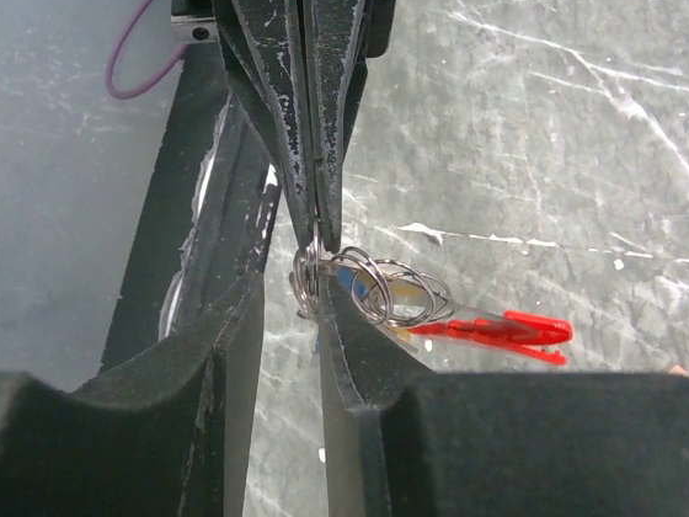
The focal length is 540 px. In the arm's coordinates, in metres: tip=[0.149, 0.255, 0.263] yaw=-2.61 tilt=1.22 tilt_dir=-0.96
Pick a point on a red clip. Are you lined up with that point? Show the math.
Red clip: at (518, 331)
Going straight down, the gripper lands at: (383, 361)
Error right in the picture ~ 0.094 m
Error up in the picture ~ 0.018 m
Picture right, in the arm's axes = (cos(yaw), sin(yaw)) = (cos(-2.61), sin(-2.61)) = (-0.862, -0.507)
Picture up, in the arm's axes = (-sin(yaw), cos(yaw)) = (0.507, -0.862)
Move = error right * picture right + error up * picture up = 0.094 * (-0.862, -0.507) + 0.018 * (0.507, -0.862) = (-0.072, -0.063) m
Goal = tip + move = (0.149, 0.255) + (-0.072, -0.063) = (0.077, 0.192) m
Distance to move = sqrt((-0.072)**2 + (-0.063)**2) = 0.096 m
Lined up (within 0.02 m)? 0.096 >= 0.02, so no
